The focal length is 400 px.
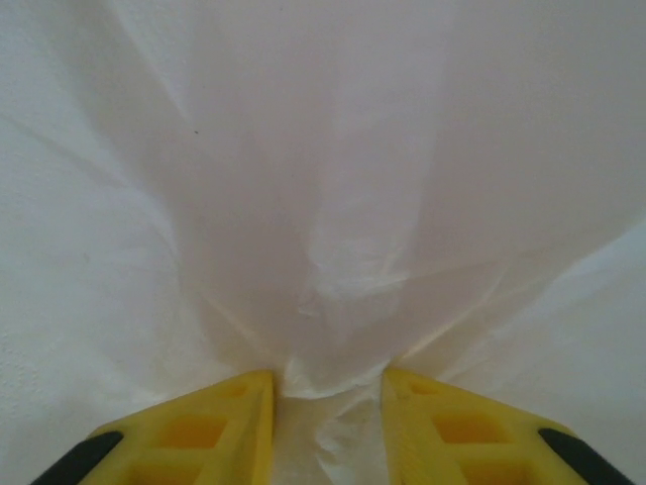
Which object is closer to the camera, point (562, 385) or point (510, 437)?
point (510, 437)

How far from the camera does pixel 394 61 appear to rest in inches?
3.02

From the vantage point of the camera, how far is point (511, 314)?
84mm

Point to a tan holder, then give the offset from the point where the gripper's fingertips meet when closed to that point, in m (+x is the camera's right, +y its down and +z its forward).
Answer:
(333, 202), offset (0.001, -0.043, -0.012)

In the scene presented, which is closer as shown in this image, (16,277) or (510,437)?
(510,437)

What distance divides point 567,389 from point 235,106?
9.2 cm

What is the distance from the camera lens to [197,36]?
0.078 metres

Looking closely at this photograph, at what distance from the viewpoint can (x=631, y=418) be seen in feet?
0.274

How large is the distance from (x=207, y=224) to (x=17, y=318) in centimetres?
4.8

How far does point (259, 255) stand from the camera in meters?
0.083

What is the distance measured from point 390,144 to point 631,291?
58mm

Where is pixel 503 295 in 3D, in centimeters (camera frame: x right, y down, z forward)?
(3.7, 1.2, 8.3)

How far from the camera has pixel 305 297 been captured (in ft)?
0.274

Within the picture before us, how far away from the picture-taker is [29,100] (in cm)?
8.0

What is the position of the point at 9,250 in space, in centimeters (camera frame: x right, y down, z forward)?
(-6.9, 0.2, 8.5)

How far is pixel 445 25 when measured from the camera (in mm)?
75

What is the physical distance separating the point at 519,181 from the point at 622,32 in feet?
0.106
